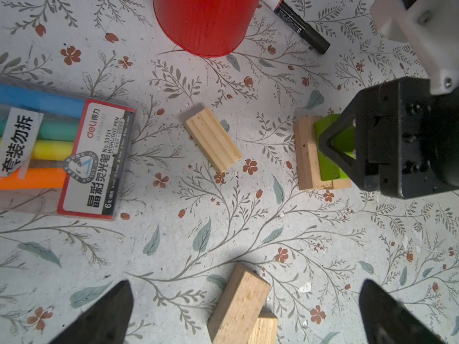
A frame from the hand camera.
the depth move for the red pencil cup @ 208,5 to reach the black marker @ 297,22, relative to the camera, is farther
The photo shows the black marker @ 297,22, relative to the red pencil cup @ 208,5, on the right.
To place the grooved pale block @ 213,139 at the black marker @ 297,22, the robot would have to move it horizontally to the right in the image.
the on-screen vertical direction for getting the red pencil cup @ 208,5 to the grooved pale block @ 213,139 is down
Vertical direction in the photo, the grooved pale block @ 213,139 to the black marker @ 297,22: up.
